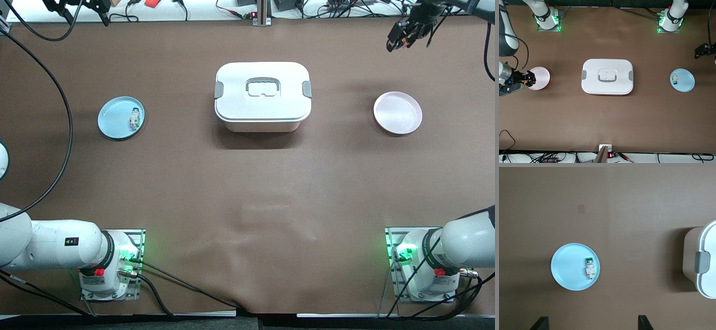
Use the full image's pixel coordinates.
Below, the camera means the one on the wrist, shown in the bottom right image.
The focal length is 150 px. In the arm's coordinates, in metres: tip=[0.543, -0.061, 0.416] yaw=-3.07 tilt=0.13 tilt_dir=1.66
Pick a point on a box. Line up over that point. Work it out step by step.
Box: pixel (713, 264)
Going straight down, the gripper lands at: (600, 254)
Error right in the image ≈ 0.330 m
Error up in the image ≈ -0.009 m
Image right, in the arm's axes = (cos(yaw), sin(yaw)) = (cos(-3.07), sin(-3.07)) = (-0.997, -0.072)
Image up, in the arm's axes = (-sin(yaw), cos(yaw)) = (0.072, -0.997)
Move = error right × image right + error up × image up = 0.330 × (-0.997, -0.072) + (-0.009) × (0.072, -0.997) = (-0.330, -0.015) m
Target = tip + move = (0.543, -0.061) + (-0.330, -0.015) = (0.213, -0.076) m
Distance to move = √((-0.330)² + (-0.015)²) = 0.330 m
Lined up before the move (within 0.02 m)? 0.330 ≥ 0.02, so no
